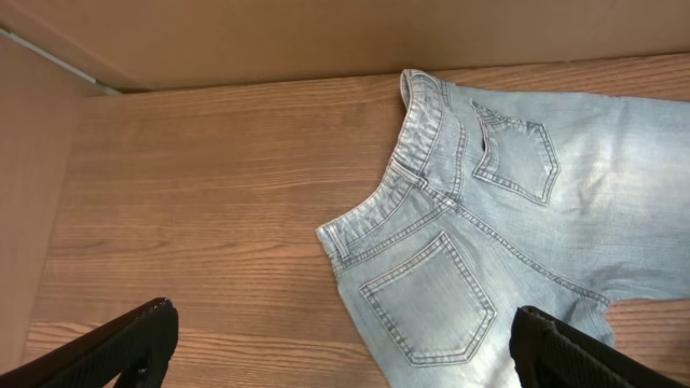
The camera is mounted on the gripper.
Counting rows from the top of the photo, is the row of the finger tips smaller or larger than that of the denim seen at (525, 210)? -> larger
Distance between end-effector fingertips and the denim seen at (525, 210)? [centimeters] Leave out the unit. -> 41.4
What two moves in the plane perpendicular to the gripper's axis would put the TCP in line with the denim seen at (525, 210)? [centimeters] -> right 22.6, down 14.0
